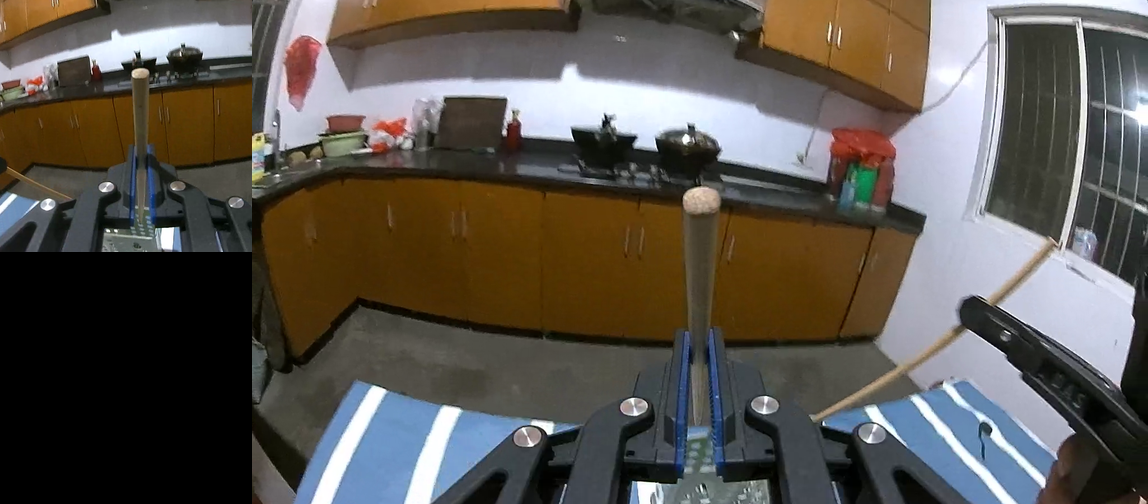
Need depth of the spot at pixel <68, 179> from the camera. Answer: Depth: 173 centimetres.
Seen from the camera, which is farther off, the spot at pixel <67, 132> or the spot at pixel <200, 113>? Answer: the spot at pixel <67, 132>
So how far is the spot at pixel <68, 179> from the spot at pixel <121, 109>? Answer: Around 88 centimetres, point to point.
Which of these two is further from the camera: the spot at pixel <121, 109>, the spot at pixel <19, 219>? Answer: The spot at pixel <121, 109>, it's more distant.
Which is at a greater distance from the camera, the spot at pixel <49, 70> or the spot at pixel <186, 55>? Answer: The spot at pixel <49, 70> is the farther one.
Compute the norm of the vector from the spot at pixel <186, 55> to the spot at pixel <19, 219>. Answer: Just about 144 centimetres.
